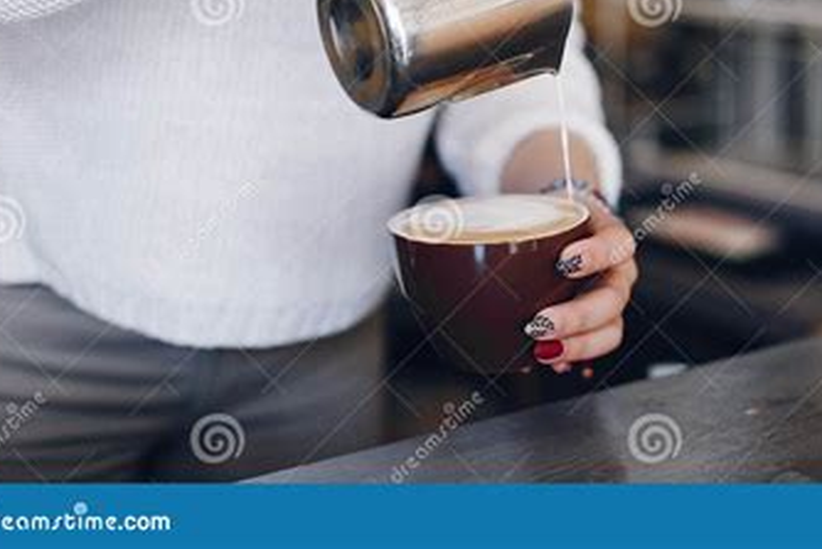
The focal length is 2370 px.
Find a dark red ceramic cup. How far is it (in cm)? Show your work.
Location: (486, 274)
Opposite edges: (422, 326), (577, 203)
Apparent span = √((577 - 422)² + (326 - 203)²) = 198 px
True span ≈ 9.5 cm
Distance from the camera = focal length · true span / apparent span = 2370 · 9.5 / 198 = 113.7 cm
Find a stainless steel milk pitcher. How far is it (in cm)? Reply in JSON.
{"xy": [444, 13], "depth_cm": 109.8}
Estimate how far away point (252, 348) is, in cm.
133.3
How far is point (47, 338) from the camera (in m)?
1.326
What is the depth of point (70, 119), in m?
1.286
